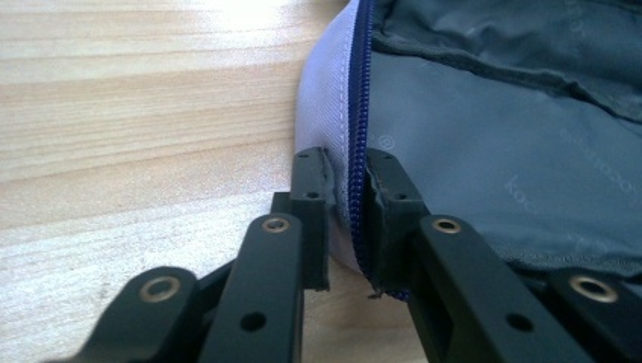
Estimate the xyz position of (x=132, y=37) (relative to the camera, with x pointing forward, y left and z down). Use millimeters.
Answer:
(127, 73, -56)

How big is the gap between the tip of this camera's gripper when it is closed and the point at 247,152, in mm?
34

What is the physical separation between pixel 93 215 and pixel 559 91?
0.206m

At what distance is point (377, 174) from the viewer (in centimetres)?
8.5

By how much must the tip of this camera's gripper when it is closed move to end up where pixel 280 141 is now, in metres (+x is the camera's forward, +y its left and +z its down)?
(0.017, 0.020, -0.011)

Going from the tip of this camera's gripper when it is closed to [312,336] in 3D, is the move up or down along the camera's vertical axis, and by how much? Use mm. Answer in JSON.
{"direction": "down", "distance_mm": 52}

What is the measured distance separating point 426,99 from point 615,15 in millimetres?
109

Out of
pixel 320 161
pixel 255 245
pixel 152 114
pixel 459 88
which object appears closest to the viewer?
pixel 255 245

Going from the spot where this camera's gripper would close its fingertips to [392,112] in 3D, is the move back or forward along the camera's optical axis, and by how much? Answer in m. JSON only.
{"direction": "forward", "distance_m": 0.018}

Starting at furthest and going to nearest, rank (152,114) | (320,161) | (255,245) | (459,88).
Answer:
(459,88) → (152,114) → (320,161) → (255,245)

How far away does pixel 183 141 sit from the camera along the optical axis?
0.115m

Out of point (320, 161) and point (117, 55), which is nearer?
point (320, 161)

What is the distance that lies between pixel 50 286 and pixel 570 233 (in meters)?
0.167

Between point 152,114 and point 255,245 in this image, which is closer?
point 255,245

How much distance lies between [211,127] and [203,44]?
0.039 metres

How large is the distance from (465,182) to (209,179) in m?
0.090

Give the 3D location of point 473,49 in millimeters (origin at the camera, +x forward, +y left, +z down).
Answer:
(156, -73, -63)

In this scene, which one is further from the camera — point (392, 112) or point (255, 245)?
point (392, 112)

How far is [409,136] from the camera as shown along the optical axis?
4.77 inches

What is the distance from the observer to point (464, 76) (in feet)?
0.480

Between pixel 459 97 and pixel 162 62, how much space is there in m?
0.120

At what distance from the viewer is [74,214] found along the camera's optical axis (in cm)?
9.8

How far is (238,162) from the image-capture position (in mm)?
117

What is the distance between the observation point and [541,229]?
0.116 meters

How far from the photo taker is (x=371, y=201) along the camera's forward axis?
0.082 metres

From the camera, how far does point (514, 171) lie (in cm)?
12.7

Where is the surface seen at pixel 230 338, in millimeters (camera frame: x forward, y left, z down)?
(48, 13, 23)
